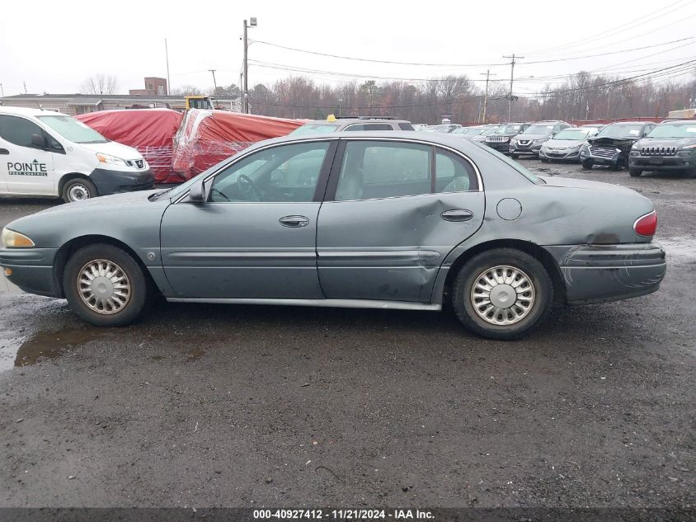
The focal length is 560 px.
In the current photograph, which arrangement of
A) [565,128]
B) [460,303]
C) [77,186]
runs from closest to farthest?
[460,303] < [77,186] < [565,128]

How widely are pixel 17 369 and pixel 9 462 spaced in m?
1.23

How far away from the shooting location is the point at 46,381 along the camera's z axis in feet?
12.1

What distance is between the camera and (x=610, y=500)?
2.47 metres

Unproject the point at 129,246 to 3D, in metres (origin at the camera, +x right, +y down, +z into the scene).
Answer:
(-1.73, -0.11, 4.44)

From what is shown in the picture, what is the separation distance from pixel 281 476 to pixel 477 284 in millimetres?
2174

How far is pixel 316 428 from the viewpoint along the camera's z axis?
3.07 m

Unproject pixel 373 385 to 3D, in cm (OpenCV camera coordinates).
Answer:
(16, 79, 356)

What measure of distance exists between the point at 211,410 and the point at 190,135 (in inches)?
428

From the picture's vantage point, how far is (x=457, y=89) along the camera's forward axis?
75.9m

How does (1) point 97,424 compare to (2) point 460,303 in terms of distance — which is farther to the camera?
(2) point 460,303

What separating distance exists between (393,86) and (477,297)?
74132 mm

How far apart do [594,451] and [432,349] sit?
1.45m

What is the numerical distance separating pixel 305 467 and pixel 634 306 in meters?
3.69

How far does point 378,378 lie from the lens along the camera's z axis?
3656 mm

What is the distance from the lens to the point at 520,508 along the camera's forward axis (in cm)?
243

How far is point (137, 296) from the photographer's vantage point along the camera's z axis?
14.7 feet

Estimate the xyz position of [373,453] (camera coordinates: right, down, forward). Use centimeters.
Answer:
(13, 97, 284)

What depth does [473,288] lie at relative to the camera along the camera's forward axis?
4.20 m

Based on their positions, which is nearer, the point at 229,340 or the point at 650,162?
the point at 229,340

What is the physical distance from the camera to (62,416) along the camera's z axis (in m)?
3.23

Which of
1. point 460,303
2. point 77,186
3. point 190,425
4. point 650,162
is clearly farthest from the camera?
point 650,162

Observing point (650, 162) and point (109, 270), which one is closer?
point (109, 270)
